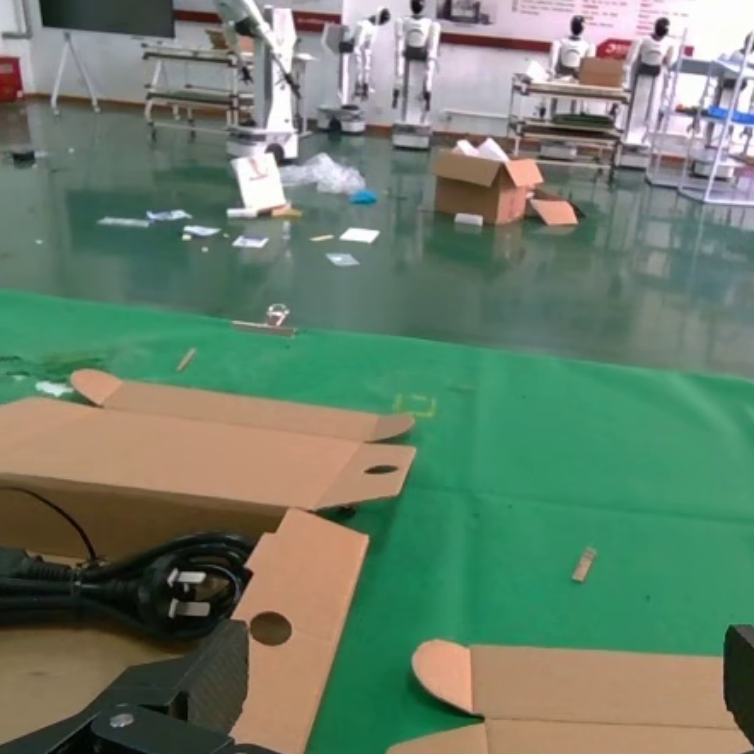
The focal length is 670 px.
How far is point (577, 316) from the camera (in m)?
3.20
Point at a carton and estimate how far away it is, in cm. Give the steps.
Position in the image: (487, 188)
Opposite edges: (436, 183), (526, 194)
Size in pixels = √((526 − 436)² + (194 − 183)²) = 91 px
Actual size ≈ 58.5 cm
Distance from the camera = focal length × actual size / size in pixels = 670 × 58.5 / 91 = 430.7 cm
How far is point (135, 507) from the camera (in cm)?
39.5
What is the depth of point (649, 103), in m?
5.34
